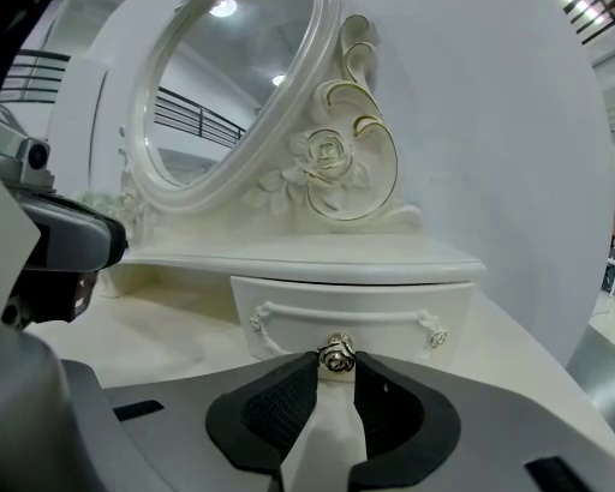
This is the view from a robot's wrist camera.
### What distance is there between the spot at (273, 229) and the small rose-shaped knob at (338, 351)?
195 millimetres

### What is the distance between the camera and the small rose-shaped knob at (338, 351)?
94 millimetres

### Need depth of the spot at (314, 372) from the camera.
87 millimetres

### What's the spatial distance between the spot at (254, 295) and the spot at (478, 328)?
226 millimetres

